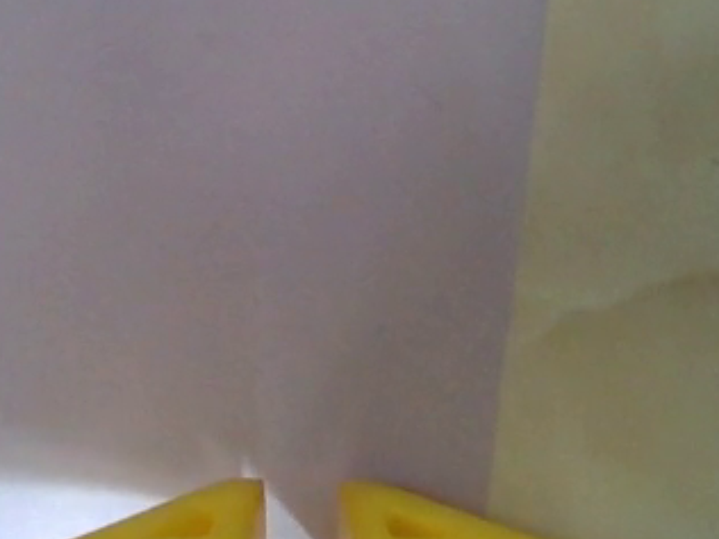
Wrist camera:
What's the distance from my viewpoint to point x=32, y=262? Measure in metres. Roughly 0.113 metres.
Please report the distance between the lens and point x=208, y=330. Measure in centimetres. Somewhere near 10.1 centimetres.
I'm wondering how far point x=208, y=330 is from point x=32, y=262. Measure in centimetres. 2.9 centimetres or so.
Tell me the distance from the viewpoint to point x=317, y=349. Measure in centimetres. 9.2 centimetres or so.
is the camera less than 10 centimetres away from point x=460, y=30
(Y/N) Y
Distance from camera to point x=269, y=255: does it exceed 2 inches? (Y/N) Y
